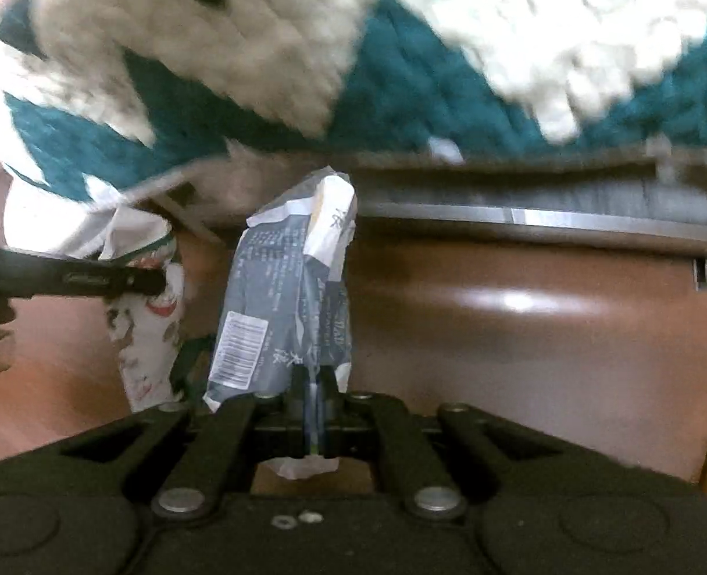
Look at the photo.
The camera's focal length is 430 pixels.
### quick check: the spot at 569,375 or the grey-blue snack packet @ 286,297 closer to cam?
The grey-blue snack packet @ 286,297 is closer to the camera.

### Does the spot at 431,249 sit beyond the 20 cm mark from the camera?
Yes.

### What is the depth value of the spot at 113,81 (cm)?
Maybe 22 cm.

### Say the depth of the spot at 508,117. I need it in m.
About 0.19 m from the camera.

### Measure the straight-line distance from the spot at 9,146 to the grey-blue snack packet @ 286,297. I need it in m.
It's about 0.33 m.

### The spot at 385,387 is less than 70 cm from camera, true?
Yes.

